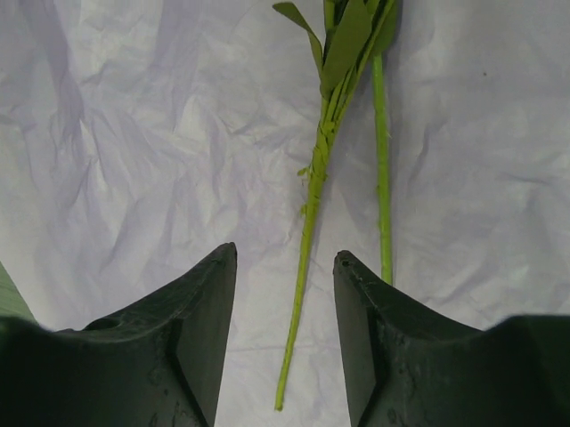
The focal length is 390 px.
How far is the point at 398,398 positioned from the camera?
65mm

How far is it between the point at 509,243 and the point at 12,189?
333mm

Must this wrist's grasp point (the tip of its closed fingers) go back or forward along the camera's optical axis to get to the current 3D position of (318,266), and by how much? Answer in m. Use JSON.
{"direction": "forward", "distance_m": 0.059}

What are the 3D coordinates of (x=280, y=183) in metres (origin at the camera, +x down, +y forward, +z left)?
(-0.016, 0.203, 0.002)

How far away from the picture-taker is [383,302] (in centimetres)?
9.1

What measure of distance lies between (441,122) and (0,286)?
0.41 meters

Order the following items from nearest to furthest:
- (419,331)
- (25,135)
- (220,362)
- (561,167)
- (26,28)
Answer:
1. (419,331)
2. (220,362)
3. (561,167)
4. (26,28)
5. (25,135)

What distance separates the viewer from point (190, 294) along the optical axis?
0.318ft

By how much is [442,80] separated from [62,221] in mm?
276

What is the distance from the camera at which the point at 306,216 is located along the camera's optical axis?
0.19 m

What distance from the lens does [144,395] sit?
0.06 m

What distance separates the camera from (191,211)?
9.27 inches

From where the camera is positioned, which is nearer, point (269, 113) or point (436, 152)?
point (436, 152)

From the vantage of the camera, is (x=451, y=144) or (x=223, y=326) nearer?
(x=223, y=326)

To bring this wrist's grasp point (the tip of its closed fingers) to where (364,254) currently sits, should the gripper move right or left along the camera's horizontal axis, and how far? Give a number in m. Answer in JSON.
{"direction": "right", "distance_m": 0.041}

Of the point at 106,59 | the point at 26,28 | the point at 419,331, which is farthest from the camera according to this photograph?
the point at 26,28

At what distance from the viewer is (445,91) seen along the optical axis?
0.525ft

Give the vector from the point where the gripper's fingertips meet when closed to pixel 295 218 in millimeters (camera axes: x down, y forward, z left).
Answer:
(-15, 56, -6)

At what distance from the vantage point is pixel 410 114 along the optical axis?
16.8 cm

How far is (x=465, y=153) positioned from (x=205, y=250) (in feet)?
0.51

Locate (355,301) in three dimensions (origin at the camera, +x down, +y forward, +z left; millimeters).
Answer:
(24, 104, -19)

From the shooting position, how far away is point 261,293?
230 millimetres

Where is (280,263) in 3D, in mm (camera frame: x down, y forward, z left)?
(28, 218, 3)

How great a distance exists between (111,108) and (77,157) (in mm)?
57

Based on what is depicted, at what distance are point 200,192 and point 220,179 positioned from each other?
0.02 m

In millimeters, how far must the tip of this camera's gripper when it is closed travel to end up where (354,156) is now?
65

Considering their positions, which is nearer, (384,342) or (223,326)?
(384,342)
